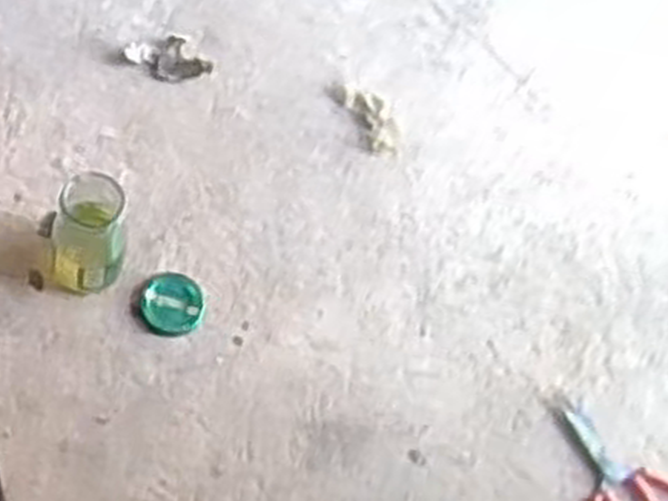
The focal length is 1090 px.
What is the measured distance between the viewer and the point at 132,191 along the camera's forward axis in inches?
37.84

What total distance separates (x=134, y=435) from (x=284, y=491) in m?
0.131

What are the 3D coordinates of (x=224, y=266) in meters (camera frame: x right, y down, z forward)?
(-0.096, 0.014, 0.955)

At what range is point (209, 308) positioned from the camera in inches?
36.97

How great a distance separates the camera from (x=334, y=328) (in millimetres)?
964

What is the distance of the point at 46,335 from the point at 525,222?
17.35 inches

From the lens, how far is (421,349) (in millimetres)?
979

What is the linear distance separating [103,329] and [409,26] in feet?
1.383

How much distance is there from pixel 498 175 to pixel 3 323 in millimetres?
467

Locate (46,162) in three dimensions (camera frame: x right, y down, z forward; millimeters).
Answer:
(-253, -80, 946)

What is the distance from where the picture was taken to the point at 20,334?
888 mm

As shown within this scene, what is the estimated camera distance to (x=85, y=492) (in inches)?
33.59

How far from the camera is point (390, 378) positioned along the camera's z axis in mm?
962

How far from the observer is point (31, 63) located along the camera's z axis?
977 mm

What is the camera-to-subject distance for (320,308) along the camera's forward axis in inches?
38.13

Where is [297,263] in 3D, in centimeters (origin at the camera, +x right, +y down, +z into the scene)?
(-3.5, 1.2, 97.7)
